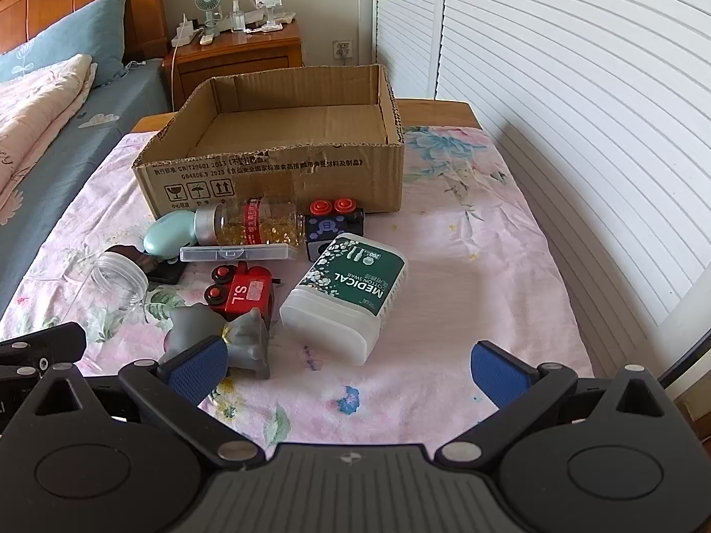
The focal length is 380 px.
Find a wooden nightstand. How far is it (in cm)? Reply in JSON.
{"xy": [231, 53], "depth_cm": 106.2}
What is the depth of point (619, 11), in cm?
27.9
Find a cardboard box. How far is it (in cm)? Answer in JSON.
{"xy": [302, 135], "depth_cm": 45.6}
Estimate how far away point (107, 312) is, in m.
0.287
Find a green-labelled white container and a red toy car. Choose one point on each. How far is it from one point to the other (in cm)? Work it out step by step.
Green-labelled white container: at (339, 307), depth ≈ 23.9 cm
Red toy car: at (240, 289), depth ≈ 27.0 cm
Gap in the image plane ≈ 7.4 cm
Depth gap = 27.0 - 23.9 = 3.1 cm
Total distance = √(gap in the image plane² + depth gap²) = √(7.4² + 3.1²) = 8.0 cm
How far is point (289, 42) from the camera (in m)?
1.082
